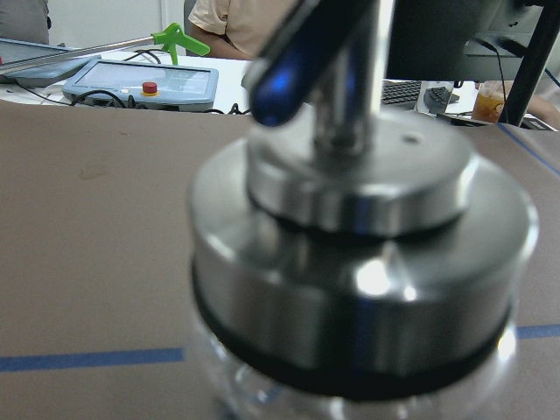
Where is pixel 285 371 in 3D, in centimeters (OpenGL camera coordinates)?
(0.2, -7.3, -18.3)

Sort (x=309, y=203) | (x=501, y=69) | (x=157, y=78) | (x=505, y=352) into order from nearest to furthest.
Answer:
(x=309, y=203), (x=505, y=352), (x=501, y=69), (x=157, y=78)

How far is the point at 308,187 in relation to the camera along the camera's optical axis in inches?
6.84

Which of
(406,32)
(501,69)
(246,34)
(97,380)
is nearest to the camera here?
(97,380)

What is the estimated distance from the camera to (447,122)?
862 millimetres

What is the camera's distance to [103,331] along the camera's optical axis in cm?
26.1

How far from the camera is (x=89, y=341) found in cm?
25.3

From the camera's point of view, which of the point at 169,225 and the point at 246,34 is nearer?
the point at 169,225

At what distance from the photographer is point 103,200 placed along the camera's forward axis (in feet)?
1.237

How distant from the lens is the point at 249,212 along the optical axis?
193 millimetres

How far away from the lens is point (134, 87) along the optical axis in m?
0.838

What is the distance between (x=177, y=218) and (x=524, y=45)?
2.511ft

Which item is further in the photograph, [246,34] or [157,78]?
[246,34]

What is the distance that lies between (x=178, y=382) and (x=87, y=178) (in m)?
0.253

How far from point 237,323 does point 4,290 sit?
0.194m

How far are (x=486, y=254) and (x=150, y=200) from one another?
29.3 cm

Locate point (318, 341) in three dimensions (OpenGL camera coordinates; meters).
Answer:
(0.016, -0.057, -0.172)

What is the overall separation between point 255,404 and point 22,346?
0.481 feet

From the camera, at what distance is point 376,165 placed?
183 mm

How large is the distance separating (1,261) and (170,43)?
81.7 cm

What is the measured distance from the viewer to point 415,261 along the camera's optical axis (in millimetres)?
176

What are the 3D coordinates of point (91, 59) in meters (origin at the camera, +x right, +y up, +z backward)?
(-0.443, 0.348, -0.943)

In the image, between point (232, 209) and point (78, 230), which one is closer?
point (232, 209)
